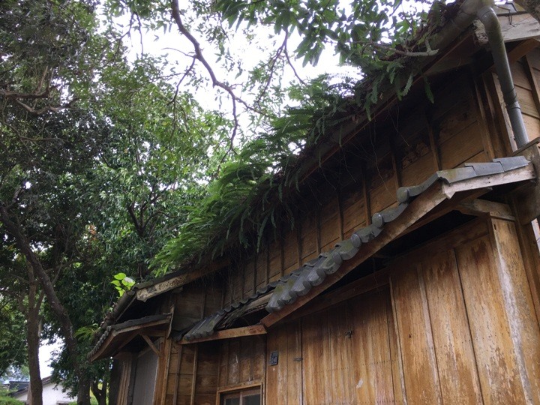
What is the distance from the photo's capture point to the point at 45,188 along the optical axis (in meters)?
15.0

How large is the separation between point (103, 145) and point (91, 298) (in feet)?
19.0

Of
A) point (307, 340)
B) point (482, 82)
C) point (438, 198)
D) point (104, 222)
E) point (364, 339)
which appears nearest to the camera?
point (438, 198)

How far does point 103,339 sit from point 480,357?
756 centimetres

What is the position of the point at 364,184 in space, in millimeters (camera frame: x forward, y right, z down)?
(5227, 1120, -219)

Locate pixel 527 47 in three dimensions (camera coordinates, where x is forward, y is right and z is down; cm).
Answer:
(391, 229, -138)

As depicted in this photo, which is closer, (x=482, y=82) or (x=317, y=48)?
(x=482, y=82)

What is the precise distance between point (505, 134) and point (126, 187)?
12.3 metres

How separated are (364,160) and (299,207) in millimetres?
1485

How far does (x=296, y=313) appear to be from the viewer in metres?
5.75

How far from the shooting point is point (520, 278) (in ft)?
10.5

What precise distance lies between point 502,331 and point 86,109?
13941 mm

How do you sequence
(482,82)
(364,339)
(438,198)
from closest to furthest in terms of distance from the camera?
(438,198)
(482,82)
(364,339)

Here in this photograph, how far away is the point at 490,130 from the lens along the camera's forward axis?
12.3ft

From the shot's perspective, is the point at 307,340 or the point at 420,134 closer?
the point at 420,134

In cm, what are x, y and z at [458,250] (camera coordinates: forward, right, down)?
(358, 154, 39)

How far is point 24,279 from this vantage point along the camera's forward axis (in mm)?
18219

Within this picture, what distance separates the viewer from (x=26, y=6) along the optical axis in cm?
819

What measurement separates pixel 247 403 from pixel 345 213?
3.52 m

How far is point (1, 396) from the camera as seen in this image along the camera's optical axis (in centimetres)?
4069

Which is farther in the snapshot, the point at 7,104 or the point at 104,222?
the point at 104,222

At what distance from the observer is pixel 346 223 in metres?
5.47

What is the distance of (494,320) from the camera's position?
3.11 meters
